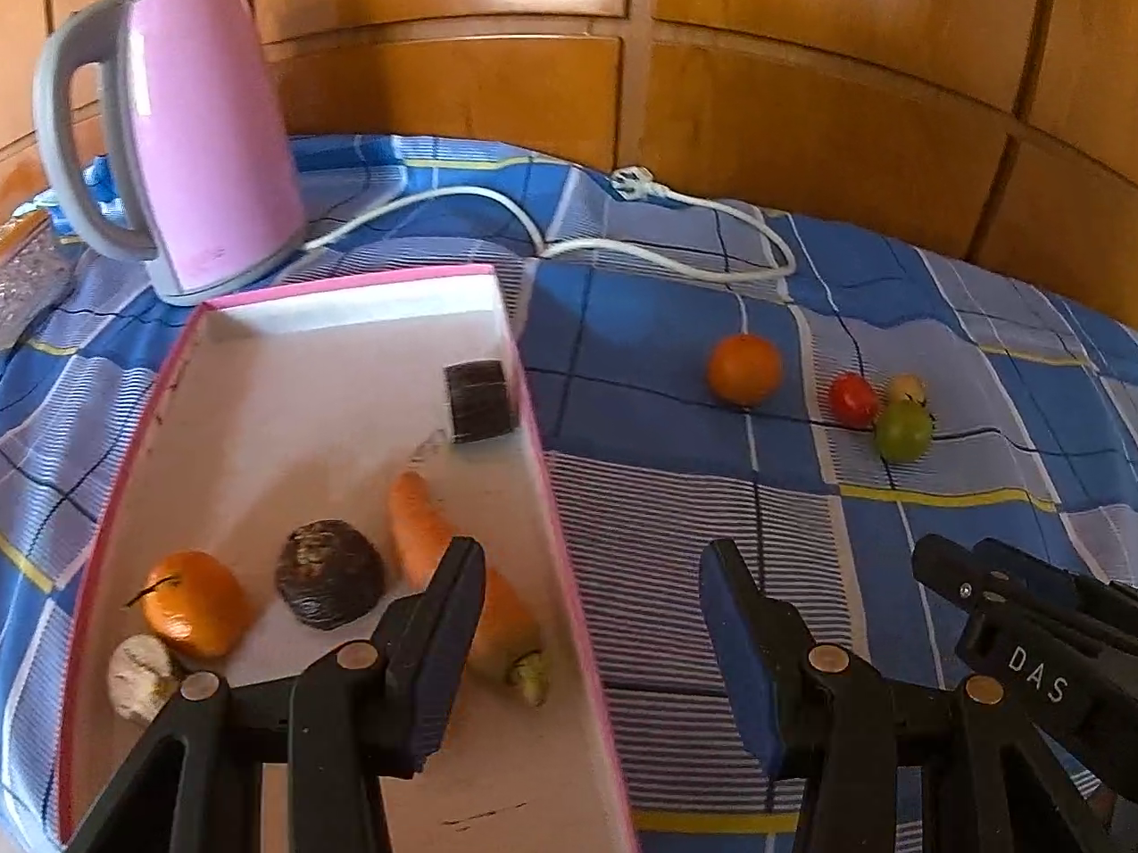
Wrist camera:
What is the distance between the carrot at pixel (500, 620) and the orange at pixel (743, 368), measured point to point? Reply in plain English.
17.1 cm or so.
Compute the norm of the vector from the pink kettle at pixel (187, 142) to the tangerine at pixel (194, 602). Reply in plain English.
They're about 28.6 cm apart.
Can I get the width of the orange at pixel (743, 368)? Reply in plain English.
About 4.0 cm across.
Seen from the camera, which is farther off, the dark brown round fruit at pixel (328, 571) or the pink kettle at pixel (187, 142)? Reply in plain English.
I'd go with the pink kettle.
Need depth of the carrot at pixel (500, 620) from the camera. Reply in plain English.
About 15.5 cm.
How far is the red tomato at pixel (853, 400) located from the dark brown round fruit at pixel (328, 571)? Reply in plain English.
Estimated: 25.7 cm.
